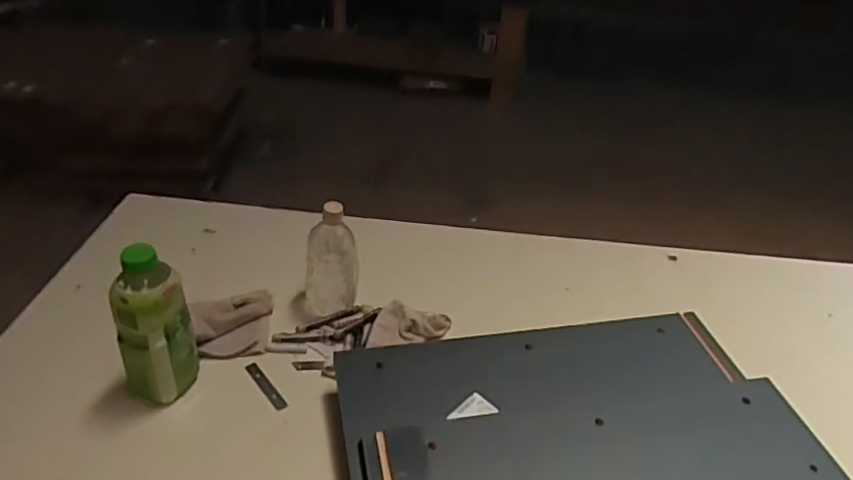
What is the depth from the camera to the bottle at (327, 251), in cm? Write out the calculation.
Edge pixels: (335, 200), (329, 315)
Actual span across the line of sight ≈ 18.3 cm
Span in the image = √((335 - 329)² + (315 - 200)²) = 115 px
Focal length ≈ 600 px
Depth = focal length × actual span / span in the image = 600 × 18.3 / 115 = 95.5 cm
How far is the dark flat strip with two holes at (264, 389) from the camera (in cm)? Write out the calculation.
Edge pixels: (248, 364), (283, 409)
Actual span across the line of sight ≈ 8.2 cm
Span in the image = √((283 - 248)² + (409 - 364)²) = 57 px
Depth = focal length × actual span / span in the image = 600 × 8.2 / 57 = 86.3 cm
